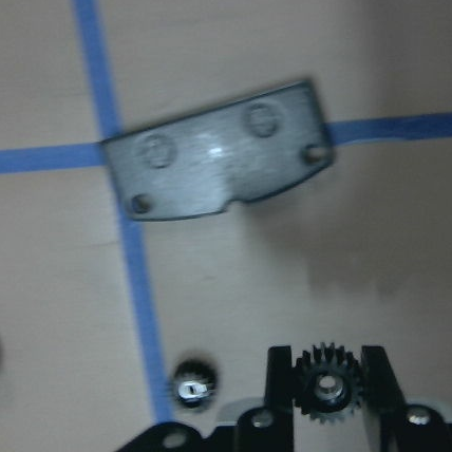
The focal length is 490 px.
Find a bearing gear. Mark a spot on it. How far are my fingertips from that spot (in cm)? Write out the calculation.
Where the fingertips would meet: pixel (325, 376), depth ≈ 16.0 cm
Bearing gear: pixel (328, 375), depth ≈ 13.9 cm
Forward = object depth - fingertip depth = 13.9 - 16.0 = -2.1 cm
Right of the fingertips ≈ -0.1 cm
Down from the fingertips ≈ -0.8 cm
Total distance = √(forward² + right² + down²) = √((-2.1)² + (-0.1)² + (-0.8)²) = 2.2 cm
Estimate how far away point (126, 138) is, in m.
0.20
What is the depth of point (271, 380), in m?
0.13
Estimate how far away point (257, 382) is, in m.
0.22
